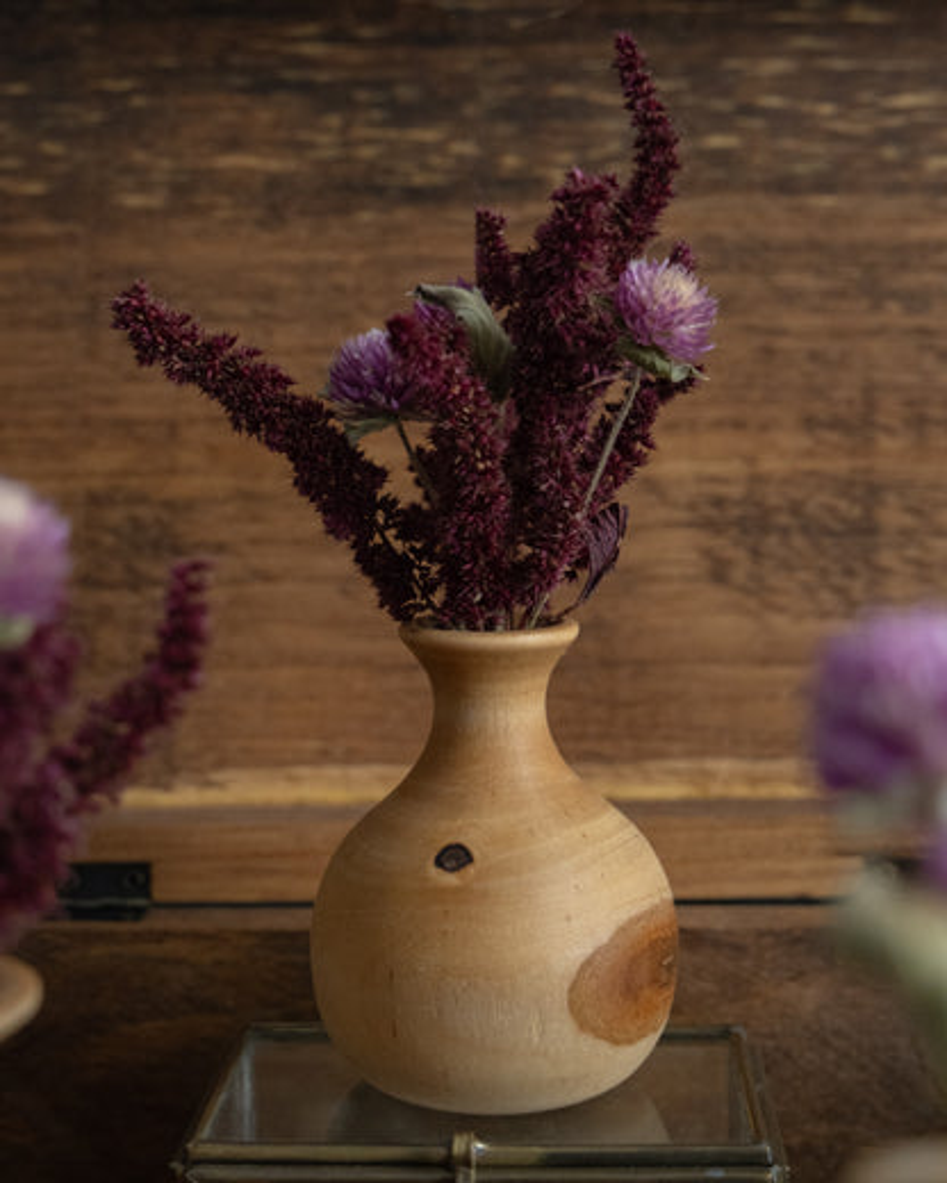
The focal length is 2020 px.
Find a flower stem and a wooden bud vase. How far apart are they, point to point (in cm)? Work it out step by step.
Flower stem: pixel (597, 474), depth: about 52.6 cm
Wooden bud vase: pixel (495, 906), depth: about 50.9 cm
Offset in the image plane: about 11.3 cm
Depth offset = 52.6 - 50.9 = 1.7 cm
Distance = sqrt(offset in the image plane^2 + depth offset^2) = sqrt(11.3^2 + 1.7^2) = 11.4 cm
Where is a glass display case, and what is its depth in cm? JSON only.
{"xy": [413, 1143], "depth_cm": 51.4}
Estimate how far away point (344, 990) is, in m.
0.521
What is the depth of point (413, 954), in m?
0.508
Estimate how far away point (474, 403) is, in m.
0.493
